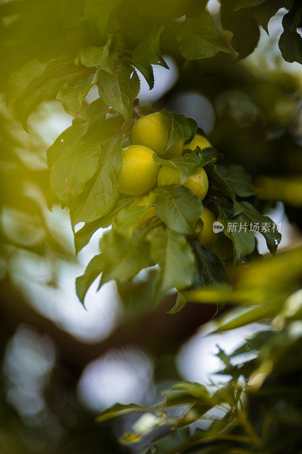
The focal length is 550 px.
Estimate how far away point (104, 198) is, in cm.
37.7
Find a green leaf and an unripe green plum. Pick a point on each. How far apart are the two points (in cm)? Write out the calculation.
Green leaf: pixel (100, 184), depth ≈ 38.1 cm
Unripe green plum: pixel (190, 183), depth ≈ 37.9 cm
Offset across the image ≈ 6.2 cm
Depth offset = 38.1 - 37.9 = 0.2 cm
Total distance = √(offset across the image² + depth offset²) = √(6.2² + 0.2²) = 6.2 cm
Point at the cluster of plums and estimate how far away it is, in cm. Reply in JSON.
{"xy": [164, 174], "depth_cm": 38.3}
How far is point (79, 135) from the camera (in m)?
0.40
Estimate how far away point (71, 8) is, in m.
0.46
